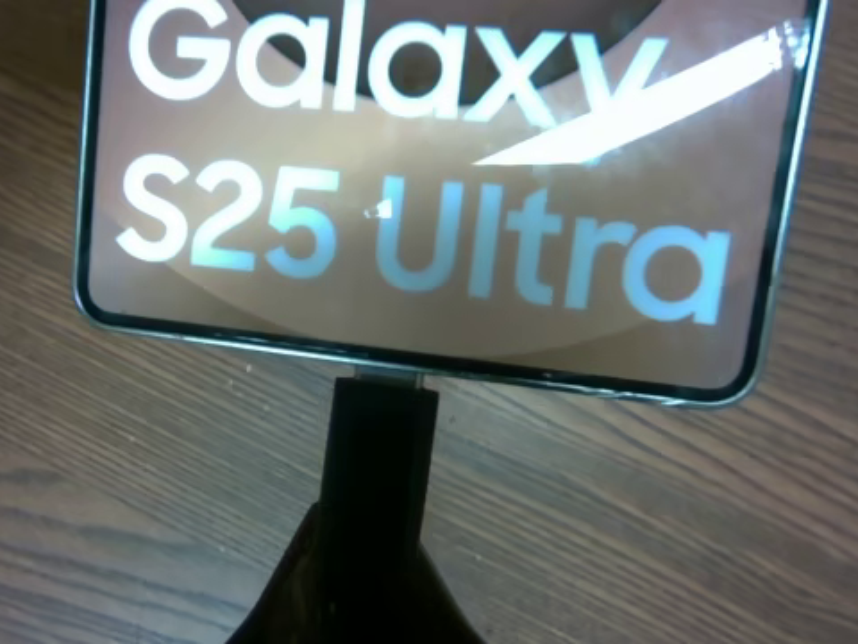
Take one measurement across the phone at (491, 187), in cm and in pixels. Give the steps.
Physical size ≈ 7.7 cm
Opposite edges: (83, 164), (789, 204)
Size in pixels = sqrt((789 - 83)^2 + (204 - 164)^2) = 707 px
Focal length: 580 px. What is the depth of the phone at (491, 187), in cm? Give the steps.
Depth = focal length * physical size / size in pixels = 580 * 7.7 / 707 = 6.3 cm
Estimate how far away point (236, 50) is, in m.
0.063
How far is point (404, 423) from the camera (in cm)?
6.9
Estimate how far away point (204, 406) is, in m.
0.262
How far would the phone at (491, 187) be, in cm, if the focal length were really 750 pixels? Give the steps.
Depth = focal length * physical size / size in pixels = 750 * 7.7 / 707 = 8.2 cm
